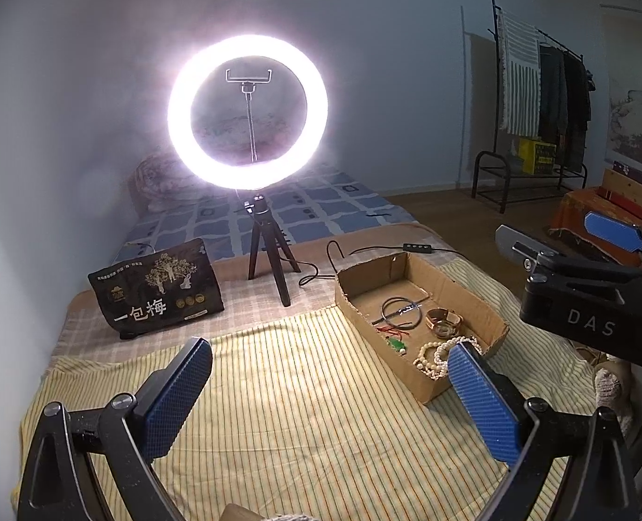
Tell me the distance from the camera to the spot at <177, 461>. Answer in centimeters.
~26.5 centimeters
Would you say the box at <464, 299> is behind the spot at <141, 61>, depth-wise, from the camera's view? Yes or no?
no
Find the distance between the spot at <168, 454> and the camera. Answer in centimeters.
~27.1 centimeters
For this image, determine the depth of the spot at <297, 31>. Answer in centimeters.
~132.3 centimeters
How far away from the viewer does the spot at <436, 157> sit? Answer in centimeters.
~199.6 centimeters
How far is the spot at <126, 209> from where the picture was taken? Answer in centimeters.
~98.8 centimeters
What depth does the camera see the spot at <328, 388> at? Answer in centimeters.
~37.1 centimeters
